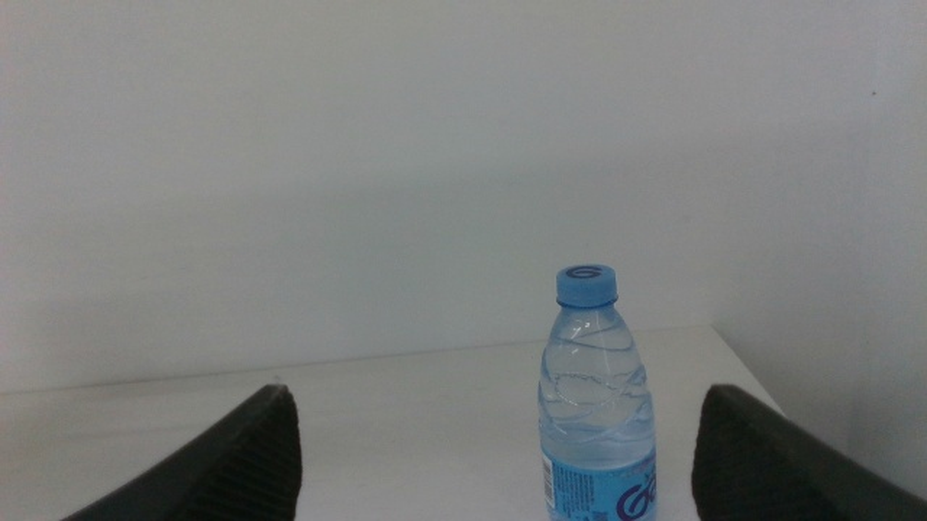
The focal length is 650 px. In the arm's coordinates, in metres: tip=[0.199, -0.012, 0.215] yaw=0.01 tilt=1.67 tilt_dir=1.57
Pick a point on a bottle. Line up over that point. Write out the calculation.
Bottle: at (594, 395)
Spot straight below the gripper: below the picture
Error right in the picture: about 0.052 m
Error up in the picture: about 0.214 m
Picture right, in the arm's axes = (cos(yaw), sin(yaw)) = (cos(0.01), sin(0.01)) = (1.000, 0.010)
Picture up, in the arm's axes = (-sin(yaw), cos(yaw)) = (-0.010, 1.000)
Move = error right * picture right + error up * picture up = 0.052 * (1.000, 0.010) + 0.214 * (-0.010, 1.000) = (0.050, 0.215) m
Target = tip + move = (0.199, -0.012) + (0.050, 0.215) = (0.249, 0.203) m
Length of the move = sqrt(0.050^2 + 0.215^2) = 0.221 m
Lined up before moving (within 0.02 m)? 0.221 >= 0.02, so no
